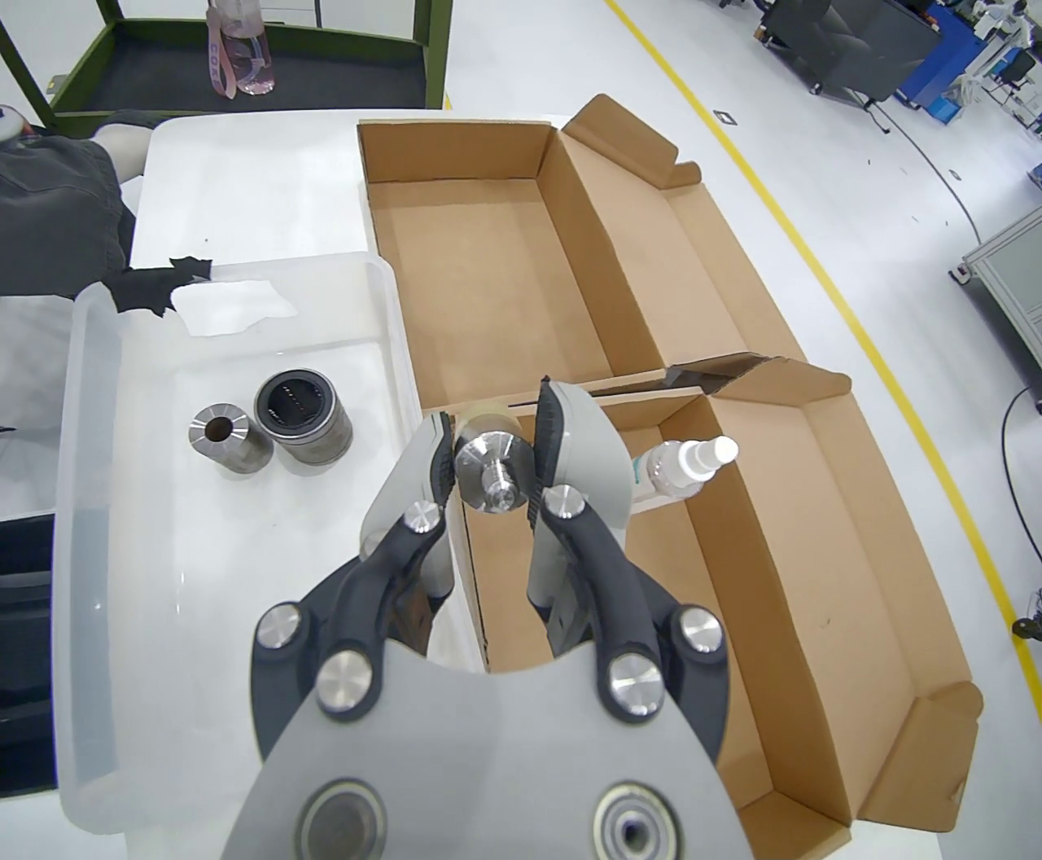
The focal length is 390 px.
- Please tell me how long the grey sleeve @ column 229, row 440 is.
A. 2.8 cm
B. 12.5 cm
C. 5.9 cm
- C
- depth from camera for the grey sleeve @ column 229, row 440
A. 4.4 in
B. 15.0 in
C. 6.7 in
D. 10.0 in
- D
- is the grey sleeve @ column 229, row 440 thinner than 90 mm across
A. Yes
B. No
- A
